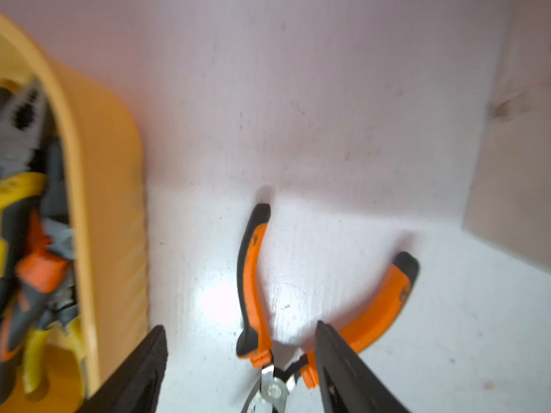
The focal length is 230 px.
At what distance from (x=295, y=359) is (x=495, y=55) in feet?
0.603

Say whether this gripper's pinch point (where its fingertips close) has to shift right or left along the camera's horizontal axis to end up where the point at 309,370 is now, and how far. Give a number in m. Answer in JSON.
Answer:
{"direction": "right", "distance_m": 0.031}

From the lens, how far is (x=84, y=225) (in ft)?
0.262

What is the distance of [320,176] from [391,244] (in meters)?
0.054

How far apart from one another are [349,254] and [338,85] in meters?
0.085

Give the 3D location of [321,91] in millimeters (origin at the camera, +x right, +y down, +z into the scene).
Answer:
(23, -55, 122)

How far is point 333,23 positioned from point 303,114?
41 mm

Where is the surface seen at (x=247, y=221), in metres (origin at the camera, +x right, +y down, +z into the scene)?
(-0.018, 0.009, 0.137)

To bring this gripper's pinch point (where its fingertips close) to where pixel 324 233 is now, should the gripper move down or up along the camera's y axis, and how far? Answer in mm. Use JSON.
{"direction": "up", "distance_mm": 36}

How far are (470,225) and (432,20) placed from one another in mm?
95

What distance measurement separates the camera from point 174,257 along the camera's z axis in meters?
0.144

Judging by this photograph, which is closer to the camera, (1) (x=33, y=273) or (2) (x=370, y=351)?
(1) (x=33, y=273)

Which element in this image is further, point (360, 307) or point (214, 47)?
point (360, 307)

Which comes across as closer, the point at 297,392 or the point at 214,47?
the point at 214,47

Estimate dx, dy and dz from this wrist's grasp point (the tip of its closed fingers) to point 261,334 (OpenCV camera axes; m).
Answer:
(0.002, 0.020, 0.042)

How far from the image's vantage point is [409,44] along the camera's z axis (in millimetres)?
118

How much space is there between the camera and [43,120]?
0.100 meters

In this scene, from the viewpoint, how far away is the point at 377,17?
0.116 meters

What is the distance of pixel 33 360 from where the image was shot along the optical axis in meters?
0.130

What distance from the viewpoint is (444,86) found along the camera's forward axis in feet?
0.396

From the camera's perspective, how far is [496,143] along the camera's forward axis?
12.2 centimetres

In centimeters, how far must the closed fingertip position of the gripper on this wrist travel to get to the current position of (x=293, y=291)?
5.6

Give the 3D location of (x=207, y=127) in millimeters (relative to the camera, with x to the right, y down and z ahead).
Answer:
(-39, -41, 127)

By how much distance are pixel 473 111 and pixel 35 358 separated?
0.281 metres

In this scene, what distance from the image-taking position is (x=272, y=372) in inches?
5.64
